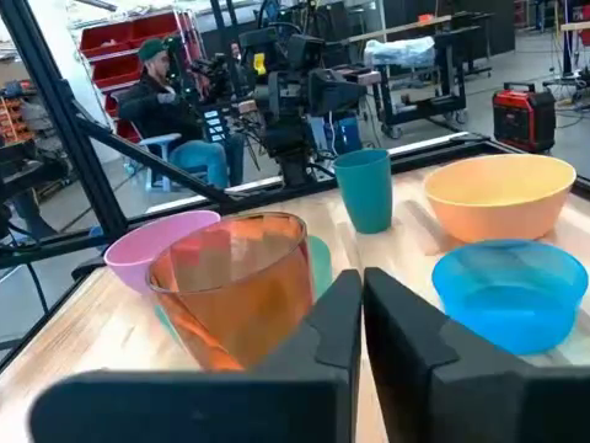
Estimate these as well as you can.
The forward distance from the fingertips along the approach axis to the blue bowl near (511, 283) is 23.7 cm.
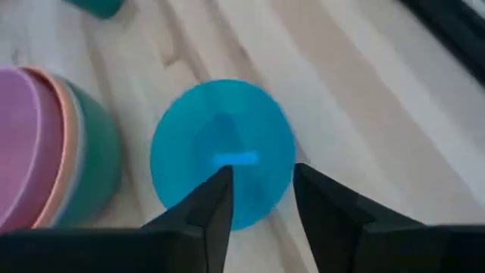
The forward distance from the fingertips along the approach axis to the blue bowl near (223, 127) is 11.9 cm.
